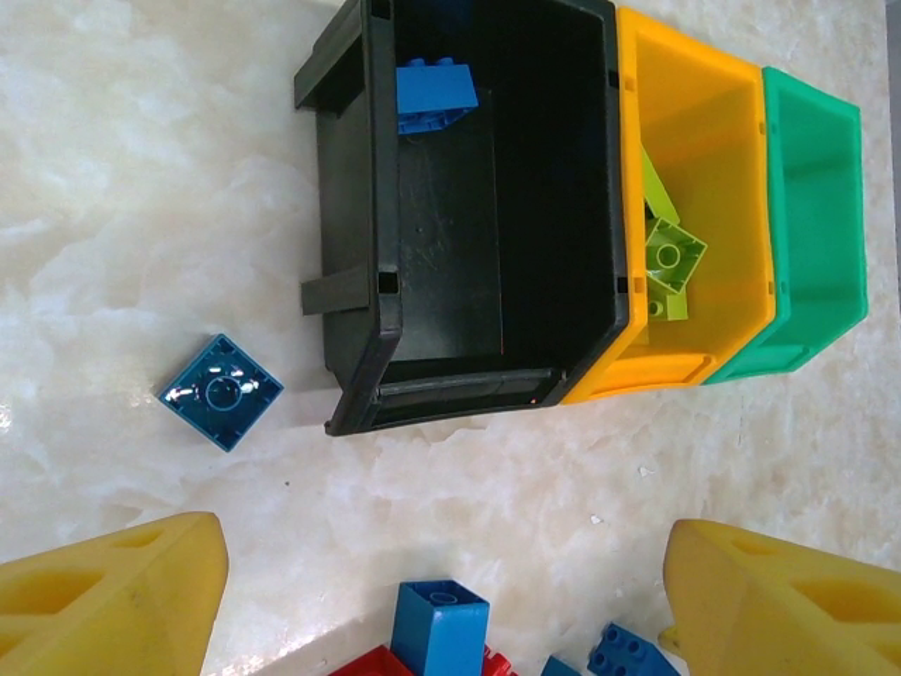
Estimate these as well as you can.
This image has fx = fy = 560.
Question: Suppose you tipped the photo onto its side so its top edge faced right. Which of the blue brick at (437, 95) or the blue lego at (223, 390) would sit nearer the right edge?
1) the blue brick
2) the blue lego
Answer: 1

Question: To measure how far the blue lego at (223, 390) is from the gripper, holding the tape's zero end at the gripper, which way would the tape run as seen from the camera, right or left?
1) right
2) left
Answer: 2

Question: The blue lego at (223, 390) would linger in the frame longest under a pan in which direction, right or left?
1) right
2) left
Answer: 2

